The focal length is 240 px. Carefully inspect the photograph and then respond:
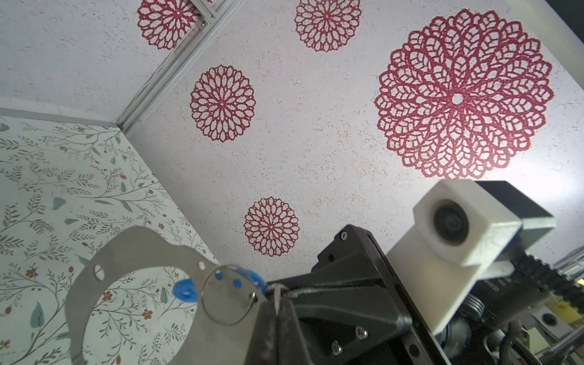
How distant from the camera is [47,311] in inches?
12.10

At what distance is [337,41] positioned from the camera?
629 mm

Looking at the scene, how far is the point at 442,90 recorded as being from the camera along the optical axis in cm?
60.5

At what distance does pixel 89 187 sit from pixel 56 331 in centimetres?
26.9

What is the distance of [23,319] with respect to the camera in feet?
0.928

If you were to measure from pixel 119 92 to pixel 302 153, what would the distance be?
0.536 m

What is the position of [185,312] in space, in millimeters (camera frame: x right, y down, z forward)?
(-224, 254, 488)

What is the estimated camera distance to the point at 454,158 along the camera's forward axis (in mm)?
621

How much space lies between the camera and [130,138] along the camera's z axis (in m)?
0.742

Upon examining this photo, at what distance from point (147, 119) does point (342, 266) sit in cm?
79.5

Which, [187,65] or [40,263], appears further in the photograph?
[187,65]

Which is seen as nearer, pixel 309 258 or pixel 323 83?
pixel 323 83

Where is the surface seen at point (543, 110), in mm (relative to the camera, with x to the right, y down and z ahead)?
(567, -153, 577)

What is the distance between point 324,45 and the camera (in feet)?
2.083

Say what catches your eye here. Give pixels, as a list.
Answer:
- keyring [228,295]

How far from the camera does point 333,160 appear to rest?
0.668 metres

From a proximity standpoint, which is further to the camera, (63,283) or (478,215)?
(63,283)

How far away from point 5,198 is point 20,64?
0.257 metres
